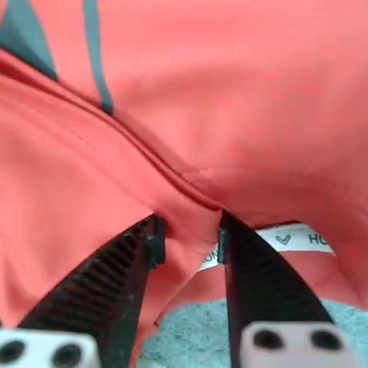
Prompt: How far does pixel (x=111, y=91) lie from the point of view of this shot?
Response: 10.9 cm

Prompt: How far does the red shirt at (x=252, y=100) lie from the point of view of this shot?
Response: 10.4 cm

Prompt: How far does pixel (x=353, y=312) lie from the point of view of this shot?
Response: 15.4 cm

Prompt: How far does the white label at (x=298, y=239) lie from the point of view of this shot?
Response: 11.8 cm

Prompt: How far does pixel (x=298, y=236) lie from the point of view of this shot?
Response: 11.8 cm

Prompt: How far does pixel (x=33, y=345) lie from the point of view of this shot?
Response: 7.4 cm

